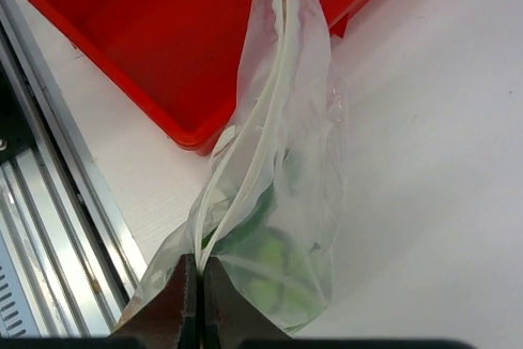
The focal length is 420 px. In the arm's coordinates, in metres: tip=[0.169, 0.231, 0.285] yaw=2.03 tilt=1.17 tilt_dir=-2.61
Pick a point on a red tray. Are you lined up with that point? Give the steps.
Red tray: at (156, 14)
Where the gripper would land, going straight down: (250, 308)
Gap right in the picture ≈ -0.101 m
Gap up in the picture ≈ 0.350 m
Picture right, in the arm's axes = (cos(yaw), sin(yaw)) = (cos(2.03), sin(2.03)) = (-0.443, 0.896)
Picture up, in the arm's axes = (-sin(yaw), cos(yaw)) = (-0.896, -0.443)
Move = gap right · picture right + gap up · picture up = -0.101 · (-0.443, 0.896) + 0.350 · (-0.896, -0.443) = (-0.269, -0.246) m
Target = tip + move = (0.169, 0.231) + (-0.269, -0.246) = (-0.100, -0.015) m
Length of the move = √((-0.269)² + (-0.246)²) = 0.365 m
Lined up (within 0.02 m)? 0.365 ≥ 0.02, so no
